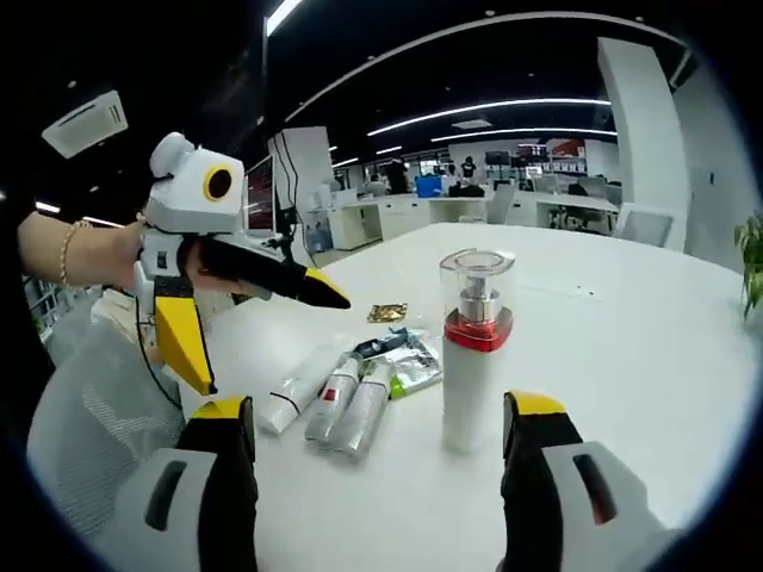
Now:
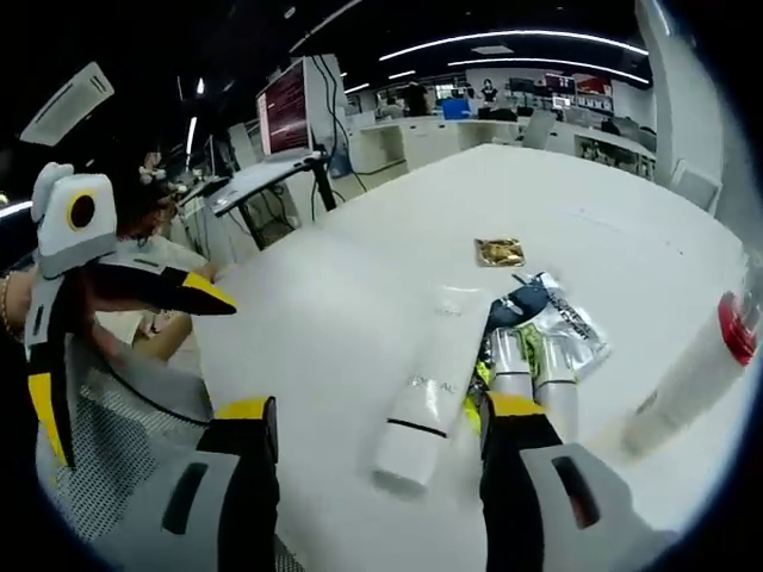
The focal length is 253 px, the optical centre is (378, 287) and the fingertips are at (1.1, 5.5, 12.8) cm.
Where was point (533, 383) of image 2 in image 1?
[355, 383]
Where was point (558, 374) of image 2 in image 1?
[371, 379]
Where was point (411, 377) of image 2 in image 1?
[286, 379]
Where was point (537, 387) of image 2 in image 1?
[358, 385]
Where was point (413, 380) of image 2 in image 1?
[287, 380]
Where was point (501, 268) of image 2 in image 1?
[383, 323]
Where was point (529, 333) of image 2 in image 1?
[376, 360]
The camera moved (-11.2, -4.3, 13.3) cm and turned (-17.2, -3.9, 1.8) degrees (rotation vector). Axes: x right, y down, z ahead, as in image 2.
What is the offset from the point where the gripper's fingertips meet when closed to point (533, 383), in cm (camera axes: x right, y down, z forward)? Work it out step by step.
Same point in image 1: (355, 383)
Lens distortion: too large to triangulate
Depth by eye: about 14.1 cm
Right of the camera: about 10.7 cm
Down from the camera: about 6.6 cm
From the fingertips = (right, down, depth) - fingertips = (10.7, 6.6, 14.1) - (1.1, 5.5, 12.8) = (9.6, 1.1, 1.3) cm
Between the fingers? no
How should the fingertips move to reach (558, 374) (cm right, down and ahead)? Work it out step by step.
Same point in image 1: (371, 379)
Lens distortion: too large to triangulate
Depth by eye: about 13.3 cm
Right of the camera: about 12.3 cm
Down from the camera: about 6.0 cm
From the fingertips = (right, down, depth) - fingertips = (12.3, 6.0, 13.3) - (1.1, 5.5, 12.8) = (11.2, 0.5, 0.5) cm
Between the fingers? no
